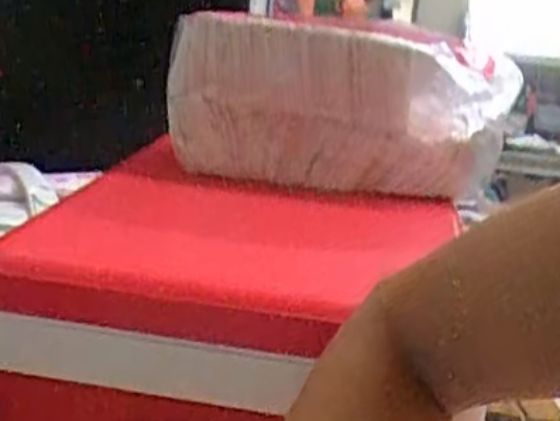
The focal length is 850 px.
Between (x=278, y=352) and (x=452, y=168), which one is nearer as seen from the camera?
(x=278, y=352)

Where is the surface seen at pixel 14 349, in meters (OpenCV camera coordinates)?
(-0.156, 0.082, 0.493)

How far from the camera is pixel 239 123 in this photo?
2.443 ft

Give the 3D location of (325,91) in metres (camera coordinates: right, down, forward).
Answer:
(0.040, -0.105, 0.746)

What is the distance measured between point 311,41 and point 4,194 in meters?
0.582

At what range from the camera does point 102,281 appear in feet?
1.572

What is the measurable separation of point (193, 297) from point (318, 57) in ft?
1.018

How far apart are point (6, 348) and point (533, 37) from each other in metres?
0.651

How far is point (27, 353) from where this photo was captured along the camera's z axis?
0.492 m

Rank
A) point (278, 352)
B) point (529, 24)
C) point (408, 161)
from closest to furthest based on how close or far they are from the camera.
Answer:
1. point (278, 352)
2. point (408, 161)
3. point (529, 24)

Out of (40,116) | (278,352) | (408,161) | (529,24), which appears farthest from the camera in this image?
(40,116)

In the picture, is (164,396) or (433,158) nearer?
(164,396)

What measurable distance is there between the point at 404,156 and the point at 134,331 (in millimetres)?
322

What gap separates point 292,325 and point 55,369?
0.145m

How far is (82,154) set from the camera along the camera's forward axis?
4.091ft

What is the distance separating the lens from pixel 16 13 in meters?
0.758

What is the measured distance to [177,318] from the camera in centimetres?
47.5

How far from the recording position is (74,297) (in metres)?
0.476

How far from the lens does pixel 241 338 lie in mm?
470

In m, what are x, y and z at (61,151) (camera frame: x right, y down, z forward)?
(-0.313, -0.084, 1.202)

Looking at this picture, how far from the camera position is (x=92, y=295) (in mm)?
476

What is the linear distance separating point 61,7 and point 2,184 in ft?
1.302

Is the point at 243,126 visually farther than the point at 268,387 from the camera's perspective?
Yes
